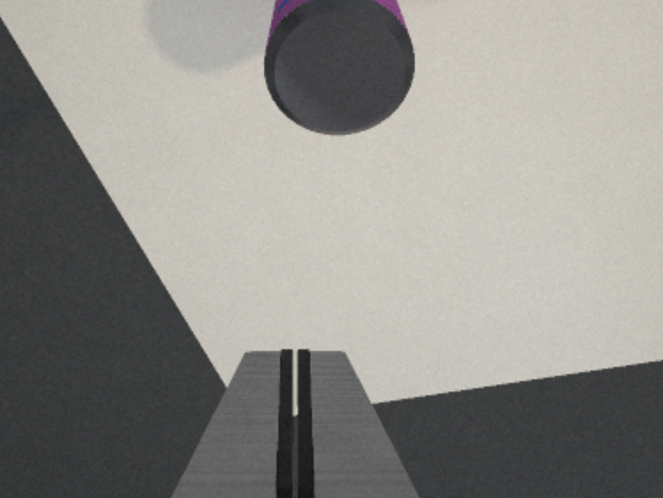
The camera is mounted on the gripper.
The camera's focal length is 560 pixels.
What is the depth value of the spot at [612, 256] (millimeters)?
In this image, the depth of the spot at [612, 256] is roughly 432 mm.

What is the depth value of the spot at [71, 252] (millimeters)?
In this image, the depth of the spot at [71, 252] is roughly 425 mm.

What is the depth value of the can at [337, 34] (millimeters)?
In this image, the depth of the can at [337, 34] is roughly 179 mm.

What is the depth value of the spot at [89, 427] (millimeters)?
In this image, the depth of the spot at [89, 427] is roughly 584 mm.

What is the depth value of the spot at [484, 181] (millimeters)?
In this image, the depth of the spot at [484, 181] is roughly 384 mm.

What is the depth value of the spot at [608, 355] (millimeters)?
In this image, the depth of the spot at [608, 355] is roughly 509 mm.

